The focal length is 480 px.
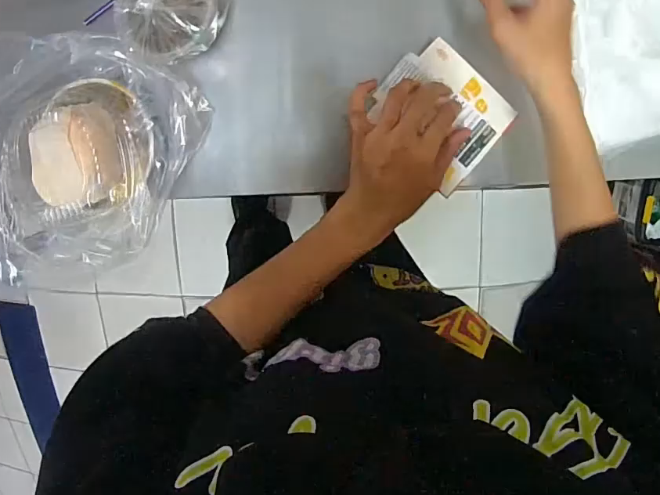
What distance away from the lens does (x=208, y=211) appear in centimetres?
131.5

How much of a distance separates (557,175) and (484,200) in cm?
104.3

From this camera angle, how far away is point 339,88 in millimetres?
464

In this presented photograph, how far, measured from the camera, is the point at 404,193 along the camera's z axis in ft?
1.28

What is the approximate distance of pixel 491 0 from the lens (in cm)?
31.0

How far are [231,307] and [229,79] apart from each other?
232 millimetres

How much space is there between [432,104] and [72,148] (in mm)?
302

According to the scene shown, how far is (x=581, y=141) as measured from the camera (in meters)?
0.32

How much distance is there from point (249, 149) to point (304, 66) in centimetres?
10.0

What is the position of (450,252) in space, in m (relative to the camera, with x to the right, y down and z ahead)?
(0.342, 0.018, 1.347)

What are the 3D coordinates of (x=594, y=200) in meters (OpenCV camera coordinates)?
(0.203, -0.031, 0.330)

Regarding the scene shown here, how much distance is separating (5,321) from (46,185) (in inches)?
58.50

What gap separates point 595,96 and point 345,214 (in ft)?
0.99

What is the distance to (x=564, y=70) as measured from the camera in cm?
30.7

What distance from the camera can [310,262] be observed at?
386 millimetres

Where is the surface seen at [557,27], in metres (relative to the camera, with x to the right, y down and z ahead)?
(0.166, -0.156, 0.297)

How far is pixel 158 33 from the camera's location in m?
0.34

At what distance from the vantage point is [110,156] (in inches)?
14.55
